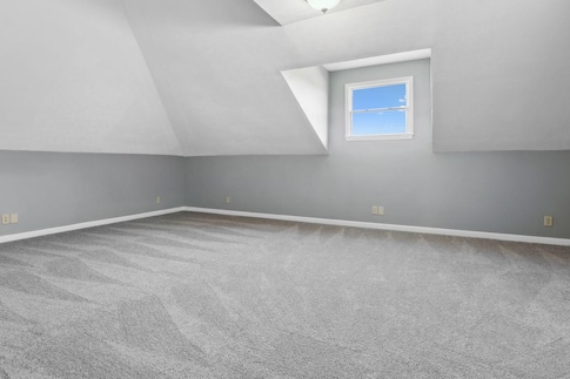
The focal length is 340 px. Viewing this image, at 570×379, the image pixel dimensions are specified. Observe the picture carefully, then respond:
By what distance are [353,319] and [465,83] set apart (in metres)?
2.81

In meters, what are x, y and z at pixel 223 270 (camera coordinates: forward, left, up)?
(3.06, 0.55, -0.72)

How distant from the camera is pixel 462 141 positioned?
4.29 metres

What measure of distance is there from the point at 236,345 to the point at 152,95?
158 inches

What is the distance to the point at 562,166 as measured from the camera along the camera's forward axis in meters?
4.09

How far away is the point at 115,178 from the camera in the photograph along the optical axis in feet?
17.1

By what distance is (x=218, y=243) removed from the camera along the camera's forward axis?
4054 millimetres

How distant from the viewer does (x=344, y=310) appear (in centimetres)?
231

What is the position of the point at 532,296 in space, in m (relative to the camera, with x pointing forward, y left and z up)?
(2.62, -1.79, -0.76)

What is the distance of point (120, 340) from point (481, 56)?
374 cm

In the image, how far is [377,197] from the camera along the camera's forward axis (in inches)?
196

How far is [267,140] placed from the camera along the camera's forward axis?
529 centimetres

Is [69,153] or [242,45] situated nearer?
[242,45]

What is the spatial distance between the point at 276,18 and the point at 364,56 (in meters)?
1.04

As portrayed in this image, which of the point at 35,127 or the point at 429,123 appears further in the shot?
the point at 429,123

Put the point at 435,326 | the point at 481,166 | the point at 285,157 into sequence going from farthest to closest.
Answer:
the point at 285,157
the point at 481,166
the point at 435,326

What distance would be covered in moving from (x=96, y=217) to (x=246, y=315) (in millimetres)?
3773

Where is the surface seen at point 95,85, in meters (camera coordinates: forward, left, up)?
(3.94, 2.31, 1.28)

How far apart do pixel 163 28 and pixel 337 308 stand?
11.2 ft

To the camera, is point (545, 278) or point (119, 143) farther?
point (119, 143)

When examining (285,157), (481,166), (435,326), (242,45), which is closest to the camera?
(435,326)

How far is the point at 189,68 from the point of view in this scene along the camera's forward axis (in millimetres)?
4236

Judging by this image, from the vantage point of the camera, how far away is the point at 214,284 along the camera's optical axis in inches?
106
